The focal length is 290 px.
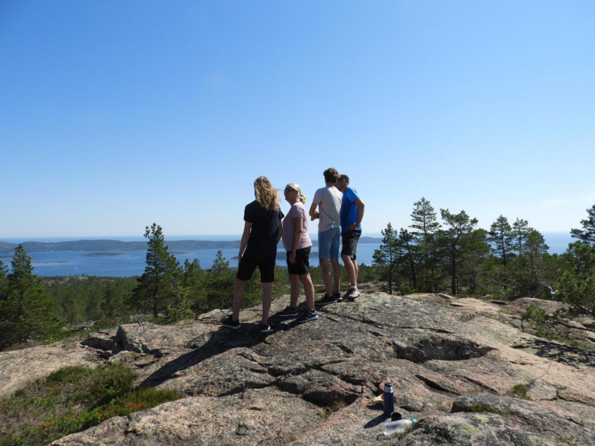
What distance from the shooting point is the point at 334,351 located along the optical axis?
5.21 metres

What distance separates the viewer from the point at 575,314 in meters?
8.61

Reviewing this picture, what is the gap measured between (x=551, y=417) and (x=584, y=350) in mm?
5668

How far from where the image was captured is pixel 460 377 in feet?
15.0

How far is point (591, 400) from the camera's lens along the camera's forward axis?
4.34 m

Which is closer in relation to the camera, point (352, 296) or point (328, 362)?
point (328, 362)

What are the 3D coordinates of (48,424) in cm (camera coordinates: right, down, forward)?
(-368, 298, 431)

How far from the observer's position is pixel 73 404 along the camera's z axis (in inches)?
197

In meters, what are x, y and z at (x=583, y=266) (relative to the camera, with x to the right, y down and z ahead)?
(11.81, 1.79, 12.03)

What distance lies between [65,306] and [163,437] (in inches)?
3491

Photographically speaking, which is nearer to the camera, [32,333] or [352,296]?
[352,296]

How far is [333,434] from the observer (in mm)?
3109

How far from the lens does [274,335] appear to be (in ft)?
19.6

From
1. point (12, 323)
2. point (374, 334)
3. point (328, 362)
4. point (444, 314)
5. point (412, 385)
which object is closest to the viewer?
point (412, 385)

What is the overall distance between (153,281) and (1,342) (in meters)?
15.9

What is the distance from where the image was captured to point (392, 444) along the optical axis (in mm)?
2689

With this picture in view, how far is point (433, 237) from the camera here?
29344 millimetres

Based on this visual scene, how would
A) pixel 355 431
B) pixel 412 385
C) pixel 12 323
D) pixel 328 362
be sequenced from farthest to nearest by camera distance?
pixel 12 323
pixel 328 362
pixel 412 385
pixel 355 431

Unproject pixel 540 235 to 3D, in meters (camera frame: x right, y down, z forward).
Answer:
(26.58, 1.38, 31.89)

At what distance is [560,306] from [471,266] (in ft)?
67.0

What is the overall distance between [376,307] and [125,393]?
17.1 feet

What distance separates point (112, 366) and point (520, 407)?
22.3 feet

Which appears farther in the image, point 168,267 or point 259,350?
point 168,267
